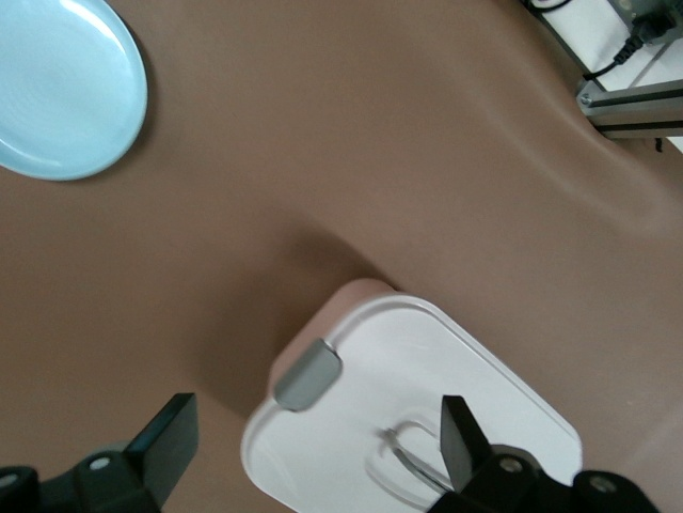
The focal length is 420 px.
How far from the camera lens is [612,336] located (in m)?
0.591

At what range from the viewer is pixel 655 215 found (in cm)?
55.1

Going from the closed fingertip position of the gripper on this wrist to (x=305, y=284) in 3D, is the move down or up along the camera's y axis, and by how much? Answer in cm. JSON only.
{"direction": "up", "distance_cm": 3.4}

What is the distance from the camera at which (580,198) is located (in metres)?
0.526

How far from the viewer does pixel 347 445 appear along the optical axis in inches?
14.95

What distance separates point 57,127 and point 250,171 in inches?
7.46

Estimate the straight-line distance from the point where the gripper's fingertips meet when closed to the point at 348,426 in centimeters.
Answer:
22.8

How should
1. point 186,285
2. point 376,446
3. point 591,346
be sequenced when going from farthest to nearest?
point 591,346, point 186,285, point 376,446

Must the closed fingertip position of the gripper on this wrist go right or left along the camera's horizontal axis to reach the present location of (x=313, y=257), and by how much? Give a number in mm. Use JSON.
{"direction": "left", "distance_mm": 27}

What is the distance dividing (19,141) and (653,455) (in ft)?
3.161

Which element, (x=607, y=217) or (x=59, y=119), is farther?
(x=607, y=217)

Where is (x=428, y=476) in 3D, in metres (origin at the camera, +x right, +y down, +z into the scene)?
(0.081, 0.208, 0.398)

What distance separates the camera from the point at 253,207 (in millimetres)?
462

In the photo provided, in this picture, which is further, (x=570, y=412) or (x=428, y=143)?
(x=570, y=412)

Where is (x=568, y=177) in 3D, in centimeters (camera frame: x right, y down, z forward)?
(28.1, -10.4, 51.6)

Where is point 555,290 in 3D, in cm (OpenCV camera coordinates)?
(28.4, 3.9, 55.5)

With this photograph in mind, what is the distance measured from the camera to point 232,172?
1.472ft

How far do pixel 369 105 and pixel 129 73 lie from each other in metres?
0.244

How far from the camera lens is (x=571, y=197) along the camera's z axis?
0.524 metres

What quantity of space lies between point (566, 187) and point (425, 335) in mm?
305

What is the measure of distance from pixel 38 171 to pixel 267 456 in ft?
1.165

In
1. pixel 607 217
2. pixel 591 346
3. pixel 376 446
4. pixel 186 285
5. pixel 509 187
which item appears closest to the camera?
pixel 376 446

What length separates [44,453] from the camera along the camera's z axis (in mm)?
492

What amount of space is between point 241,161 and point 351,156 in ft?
0.398

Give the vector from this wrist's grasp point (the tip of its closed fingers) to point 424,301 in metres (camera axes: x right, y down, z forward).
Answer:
(0.080, -0.027, 0.198)

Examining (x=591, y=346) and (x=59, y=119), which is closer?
(x=59, y=119)

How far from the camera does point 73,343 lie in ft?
1.528
